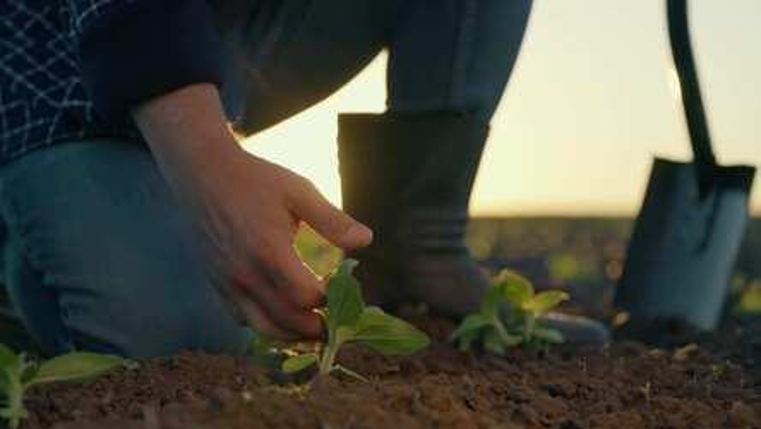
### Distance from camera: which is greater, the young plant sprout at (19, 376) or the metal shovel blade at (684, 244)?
the metal shovel blade

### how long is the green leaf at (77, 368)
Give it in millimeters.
87 mm

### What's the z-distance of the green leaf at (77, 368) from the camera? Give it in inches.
56.2 in

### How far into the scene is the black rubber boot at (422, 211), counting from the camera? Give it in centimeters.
198.3 cm

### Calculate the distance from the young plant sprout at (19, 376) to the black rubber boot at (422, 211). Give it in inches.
28.0 in

